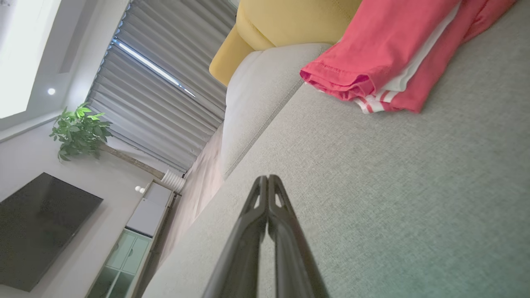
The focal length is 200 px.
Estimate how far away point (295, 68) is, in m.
0.591
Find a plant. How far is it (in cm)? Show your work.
Position in the image: (79, 130)
Edge pixels: (64, 160), (92, 113)
Size in the image = √((92 − 64)² + (160 − 113)²) = 55 px
Actual size ≈ 74.8 cm
Depth = focal length × actual size / size in the image = 200 × 74.8 / 55 = 272.0 cm
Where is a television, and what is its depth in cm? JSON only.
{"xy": [37, 231], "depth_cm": 182.5}
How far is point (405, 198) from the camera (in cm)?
14.0
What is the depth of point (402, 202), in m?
0.140
